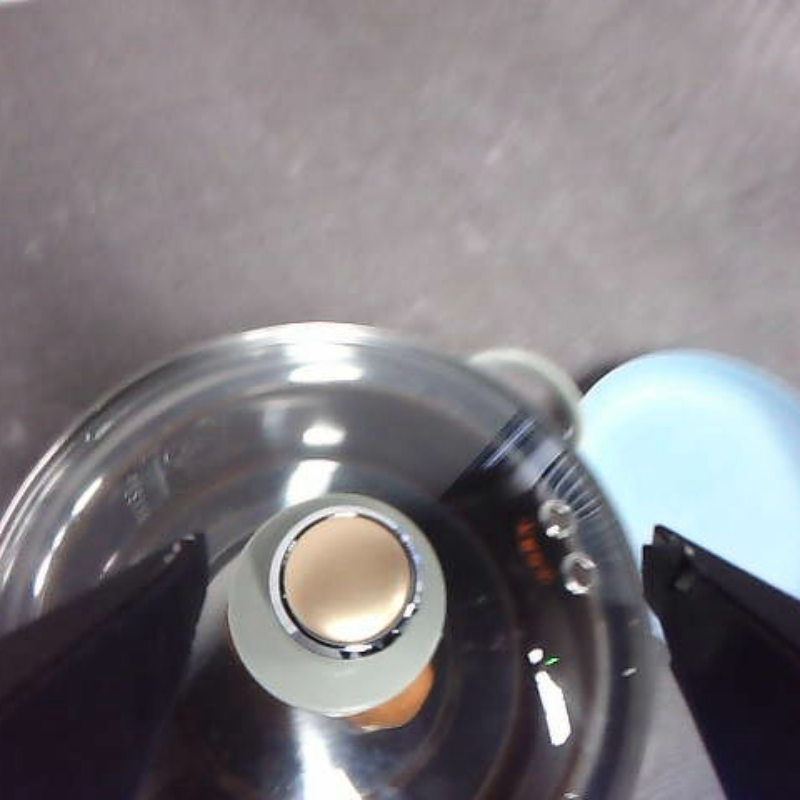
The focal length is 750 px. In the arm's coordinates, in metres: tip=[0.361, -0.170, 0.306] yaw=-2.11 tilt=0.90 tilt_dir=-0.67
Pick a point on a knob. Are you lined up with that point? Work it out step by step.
Knob: at (350, 584)
Where the gripper would land if lowered vertically: (369, 673)
Error right in the image ≈ -0.007 m
Error up in the image ≈ 0.024 m
Image right, in the arm's axes = (cos(yaw), sin(yaw)) = (cos(-2.11), sin(-2.11)) = (-0.513, -0.858)
Image up, in the arm's axes = (-sin(yaw), cos(yaw)) = (0.858, -0.513)
Move = error right × image right + error up × image up = -0.007 × (-0.513, -0.858) + 0.024 × (0.858, -0.513) = (0.024, -0.006) m
Target = tip + move = (0.361, -0.170) + (0.024, -0.006) = (0.385, -0.176) m
Length of the move = √(0.024² + (-0.006)²) = 0.025 m
Lined up (within 0.02 m)? 0.025 ≥ 0.02, so no
